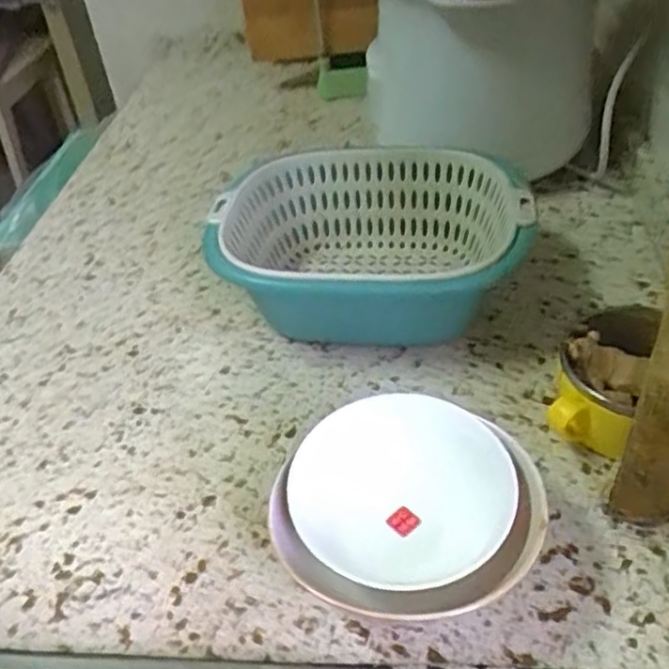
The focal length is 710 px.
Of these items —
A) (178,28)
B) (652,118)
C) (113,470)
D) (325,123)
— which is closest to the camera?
(113,470)

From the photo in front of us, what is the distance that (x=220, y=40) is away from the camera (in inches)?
38.78

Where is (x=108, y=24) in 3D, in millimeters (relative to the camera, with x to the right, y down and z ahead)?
(-333, -457, 1048)

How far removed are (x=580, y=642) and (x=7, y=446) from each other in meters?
0.382

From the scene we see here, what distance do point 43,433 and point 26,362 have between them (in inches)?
3.27

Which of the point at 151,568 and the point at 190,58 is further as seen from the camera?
the point at 190,58

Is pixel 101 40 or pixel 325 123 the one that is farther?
pixel 101 40

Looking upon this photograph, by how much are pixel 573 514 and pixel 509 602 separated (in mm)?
69

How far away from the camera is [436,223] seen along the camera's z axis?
23.88 inches

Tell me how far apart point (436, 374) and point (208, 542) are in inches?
7.73

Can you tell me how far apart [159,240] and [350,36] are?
0.344 m

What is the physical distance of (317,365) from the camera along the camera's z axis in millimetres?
526

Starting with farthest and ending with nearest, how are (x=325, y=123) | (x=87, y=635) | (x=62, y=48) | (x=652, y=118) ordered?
1. (x=62, y=48)
2. (x=325, y=123)
3. (x=652, y=118)
4. (x=87, y=635)

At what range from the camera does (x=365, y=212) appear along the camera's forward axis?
614mm

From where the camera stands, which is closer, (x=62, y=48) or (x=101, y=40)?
(x=101, y=40)

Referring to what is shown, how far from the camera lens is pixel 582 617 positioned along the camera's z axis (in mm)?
364

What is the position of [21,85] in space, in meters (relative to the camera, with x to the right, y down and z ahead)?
(-1.010, -0.804, 2.292)

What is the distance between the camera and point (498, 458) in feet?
1.229

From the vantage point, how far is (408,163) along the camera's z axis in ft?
1.936

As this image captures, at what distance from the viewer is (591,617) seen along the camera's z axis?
364 millimetres

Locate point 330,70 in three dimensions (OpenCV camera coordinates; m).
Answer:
(-0.005, -0.326, 0.880)

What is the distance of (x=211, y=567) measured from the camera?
40.6cm

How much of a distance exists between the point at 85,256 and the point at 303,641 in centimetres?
43.5
